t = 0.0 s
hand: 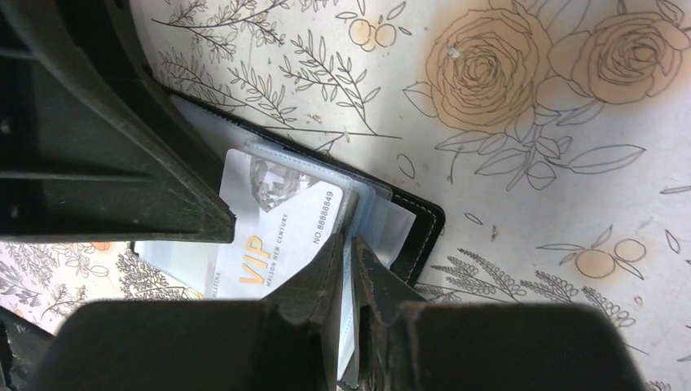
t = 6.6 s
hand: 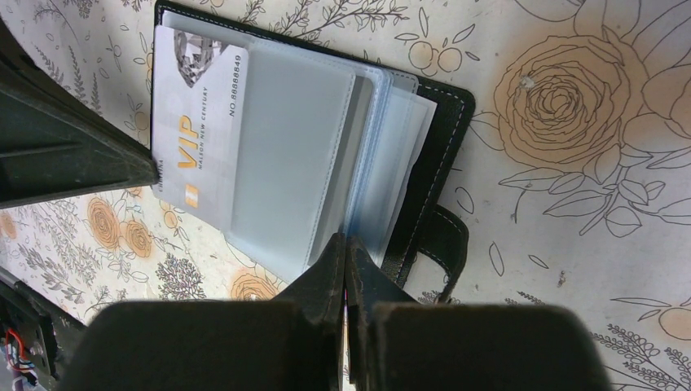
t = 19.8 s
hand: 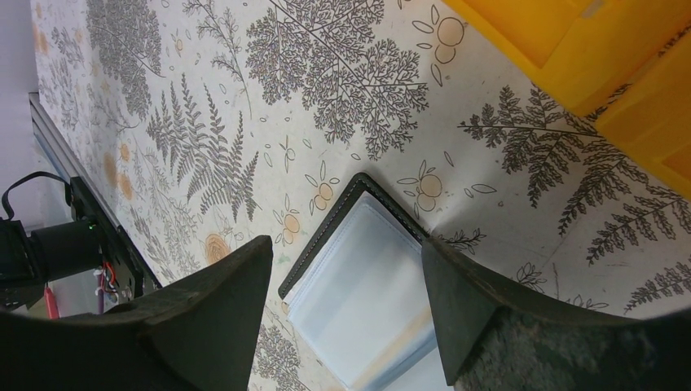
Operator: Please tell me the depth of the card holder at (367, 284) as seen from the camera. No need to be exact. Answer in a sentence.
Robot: The card holder at (367, 284) sits about 18 centimetres away.
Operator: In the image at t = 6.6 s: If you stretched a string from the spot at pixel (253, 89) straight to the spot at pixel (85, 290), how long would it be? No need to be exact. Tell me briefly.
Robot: About 27 centimetres, straight-line.
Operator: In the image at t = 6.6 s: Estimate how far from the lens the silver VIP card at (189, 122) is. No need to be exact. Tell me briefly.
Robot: Around 16 centimetres.
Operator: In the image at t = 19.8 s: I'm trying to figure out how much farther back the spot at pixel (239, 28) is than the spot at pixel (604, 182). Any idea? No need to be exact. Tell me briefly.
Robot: 9 centimetres farther.
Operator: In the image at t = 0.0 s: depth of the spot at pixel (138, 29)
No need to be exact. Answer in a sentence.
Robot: I'd say 18 centimetres.
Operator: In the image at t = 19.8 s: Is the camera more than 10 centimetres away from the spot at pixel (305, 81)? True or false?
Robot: true
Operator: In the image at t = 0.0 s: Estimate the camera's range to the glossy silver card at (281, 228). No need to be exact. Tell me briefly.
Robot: Approximately 16 centimetres.
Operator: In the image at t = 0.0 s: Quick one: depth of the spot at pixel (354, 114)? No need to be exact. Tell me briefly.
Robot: 14 centimetres.
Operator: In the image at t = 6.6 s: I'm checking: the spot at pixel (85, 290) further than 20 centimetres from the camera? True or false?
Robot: true
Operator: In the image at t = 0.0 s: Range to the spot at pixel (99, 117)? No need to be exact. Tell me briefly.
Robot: Roughly 13 centimetres from the viewpoint.
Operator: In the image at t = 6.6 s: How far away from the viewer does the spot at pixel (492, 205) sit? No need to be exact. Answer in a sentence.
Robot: The spot at pixel (492, 205) sits about 13 centimetres away.
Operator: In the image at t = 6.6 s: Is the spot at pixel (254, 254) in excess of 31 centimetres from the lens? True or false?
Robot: false
